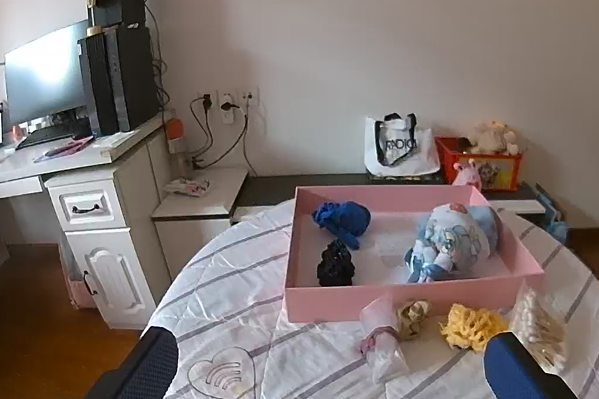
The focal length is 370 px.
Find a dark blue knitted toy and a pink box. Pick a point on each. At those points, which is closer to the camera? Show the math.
Dark blue knitted toy: pixel (349, 218), depth ≈ 54.5 cm
Pink box: pixel (394, 208), depth ≈ 63.8 cm
Compare the depths: 54.5 < 63.8
Closer: dark blue knitted toy
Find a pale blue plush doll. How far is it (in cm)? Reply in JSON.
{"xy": [457, 232], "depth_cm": 42.3}
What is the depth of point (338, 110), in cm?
154.2
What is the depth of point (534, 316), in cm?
34.3
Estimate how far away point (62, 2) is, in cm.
116.2
